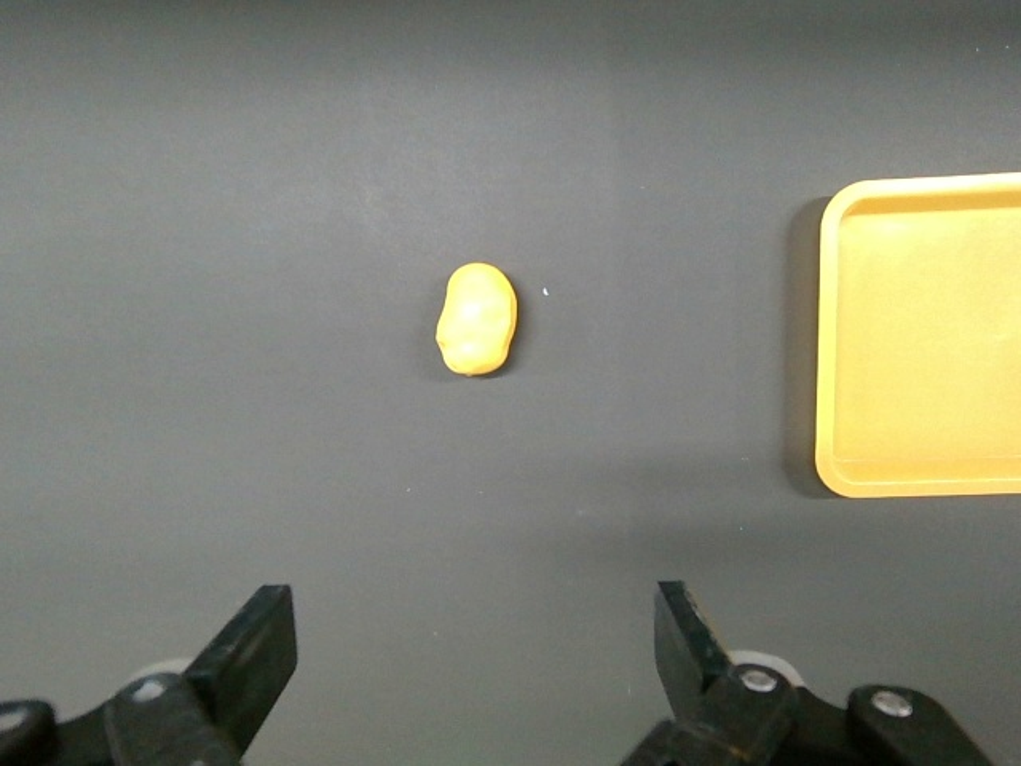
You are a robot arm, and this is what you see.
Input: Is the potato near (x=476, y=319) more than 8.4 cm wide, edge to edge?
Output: no
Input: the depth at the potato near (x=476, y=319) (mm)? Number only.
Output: 506
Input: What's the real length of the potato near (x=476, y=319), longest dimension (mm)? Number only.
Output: 94
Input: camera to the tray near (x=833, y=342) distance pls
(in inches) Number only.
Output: 20.0
